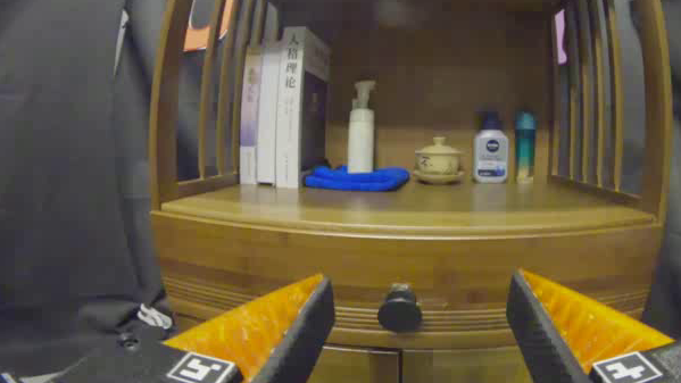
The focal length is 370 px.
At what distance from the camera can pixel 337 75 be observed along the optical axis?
2.134 feet

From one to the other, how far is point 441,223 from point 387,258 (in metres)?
0.07

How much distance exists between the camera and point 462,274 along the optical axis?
1.021 ft

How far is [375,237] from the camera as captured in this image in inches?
12.69

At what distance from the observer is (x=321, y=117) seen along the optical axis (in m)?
0.64

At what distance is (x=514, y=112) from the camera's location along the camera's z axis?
1.951ft

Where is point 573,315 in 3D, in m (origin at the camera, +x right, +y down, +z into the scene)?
(0.074, 0.053, 0.099)

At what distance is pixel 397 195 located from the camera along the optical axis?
0.49 m

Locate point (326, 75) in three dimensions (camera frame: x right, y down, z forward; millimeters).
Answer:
(-31, -237, 635)

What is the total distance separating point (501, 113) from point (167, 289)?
62.0cm

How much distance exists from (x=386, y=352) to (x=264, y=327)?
0.883 feet

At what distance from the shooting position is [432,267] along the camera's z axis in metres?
0.32

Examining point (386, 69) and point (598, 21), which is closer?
point (598, 21)

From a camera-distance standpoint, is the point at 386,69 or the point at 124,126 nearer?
the point at 386,69

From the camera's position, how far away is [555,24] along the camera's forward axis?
0.51m

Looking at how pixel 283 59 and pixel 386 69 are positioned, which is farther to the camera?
pixel 386 69

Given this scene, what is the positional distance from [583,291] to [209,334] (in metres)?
0.34
